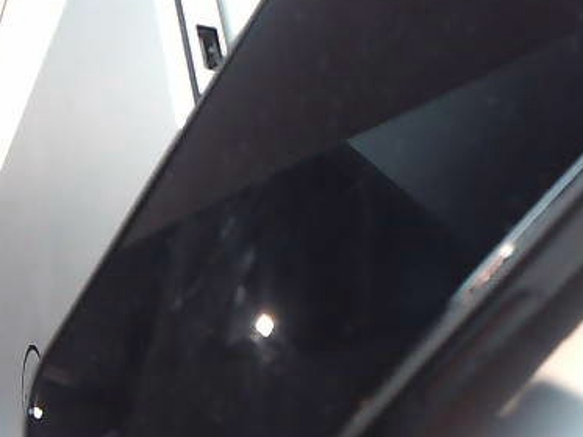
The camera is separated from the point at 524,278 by 8 cm.
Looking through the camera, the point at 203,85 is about 17 cm away.
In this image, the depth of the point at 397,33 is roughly 10 cm.
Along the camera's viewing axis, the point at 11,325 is 31 cm out.
